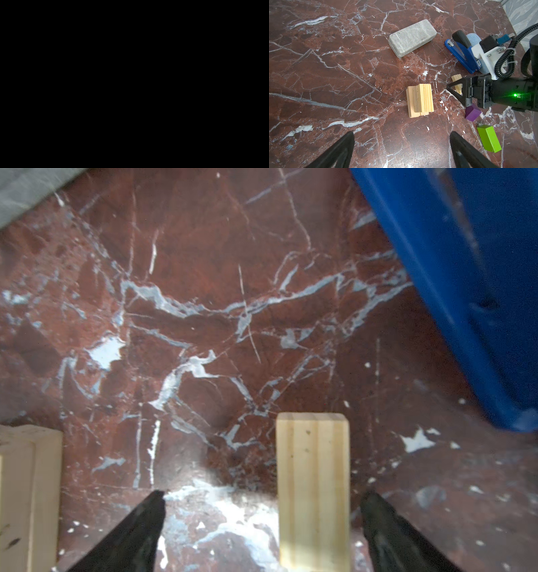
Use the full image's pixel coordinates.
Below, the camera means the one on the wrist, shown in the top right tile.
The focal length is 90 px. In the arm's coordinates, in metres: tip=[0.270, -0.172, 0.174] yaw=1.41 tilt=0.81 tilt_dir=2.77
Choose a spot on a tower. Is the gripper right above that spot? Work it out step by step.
Tower: pixel (419, 100)
Spot straight below the gripper: (388, 125)
Gap right in the picture ≈ 0.064 m
Gap up in the picture ≈ 0.052 m
Picture right, in the arm's axes = (cos(yaw), sin(yaw)) = (cos(1.41), sin(1.41)) = (0.160, 0.987)
Picture up, in the arm's axes = (-sin(yaw), cos(yaw)) = (-0.987, 0.160)
Move = gap right * picture right + gap up * picture up = 0.064 * (0.160, 0.987) + 0.052 * (-0.987, 0.160) = (-0.041, 0.071) m
New position = tip + move = (0.270, -0.172) + (-0.041, 0.071) = (0.229, -0.101) m
Length of the move = sqrt((-0.041)^2 + 0.071^2) = 0.082 m
Lined up (within 0.02 m)? 0.082 >= 0.02, so no
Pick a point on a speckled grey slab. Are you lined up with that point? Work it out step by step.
Speckled grey slab: pixel (412, 38)
Spot straight below the gripper: (388, 125)
Gap right in the picture ≈ 0.063 m
Gap up in the picture ≈ 0.239 m
Picture right, in the arm's axes = (cos(yaw), sin(yaw)) = (cos(1.41), sin(1.41)) = (0.160, 0.987)
Picture up, in the arm's axes = (-sin(yaw), cos(yaw)) = (-0.987, 0.160)
Move = gap right * picture right + gap up * picture up = 0.063 * (0.160, 0.987) + 0.239 * (-0.987, 0.160) = (-0.226, 0.100) m
New position = tip + move = (0.270, -0.172) + (-0.226, 0.100) = (0.044, -0.072) m
Length of the move = sqrt((-0.226)^2 + 0.100^2) = 0.247 m
Lined up (within 0.02 m)? 0.247 >= 0.02, so no
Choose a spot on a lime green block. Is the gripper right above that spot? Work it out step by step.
Lime green block: pixel (488, 139)
Spot straight below the gripper: (388, 125)
Gap right in the picture ≈ 0.285 m
Gap up in the picture ≈ -0.042 m
Picture right, in the arm's axes = (cos(yaw), sin(yaw)) = (cos(1.41), sin(1.41)) = (0.160, 0.987)
Picture up, in the arm's axes = (-sin(yaw), cos(yaw)) = (-0.987, 0.160)
Move = gap right * picture right + gap up * picture up = 0.285 * (0.160, 0.987) + (-0.042) * (-0.987, 0.160) = (0.087, 0.275) m
New position = tip + move = (0.270, -0.172) + (0.087, 0.275) = (0.357, 0.103) m
Length of the move = sqrt(0.087^2 + 0.275^2) = 0.288 m
Lined up (within 0.02 m)? 0.288 >= 0.02, so no
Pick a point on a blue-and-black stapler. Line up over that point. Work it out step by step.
Blue-and-black stapler: pixel (461, 50)
Spot straight below the gripper: (388, 125)
Gap right in the picture ≈ 0.258 m
Gap up in the picture ≈ 0.235 m
Picture right, in the arm's axes = (cos(yaw), sin(yaw)) = (cos(1.41), sin(1.41)) = (0.160, 0.987)
Picture up, in the arm's axes = (-sin(yaw), cos(yaw)) = (-0.987, 0.160)
Move = gap right * picture right + gap up * picture up = 0.258 * (0.160, 0.987) + 0.235 * (-0.987, 0.160) = (-0.191, 0.292) m
New position = tip + move = (0.270, -0.172) + (-0.191, 0.292) = (0.079, 0.120) m
Length of the move = sqrt((-0.191)^2 + 0.292^2) = 0.349 m
Lined up already (within 0.02 m)? 0.349 >= 0.02, so no
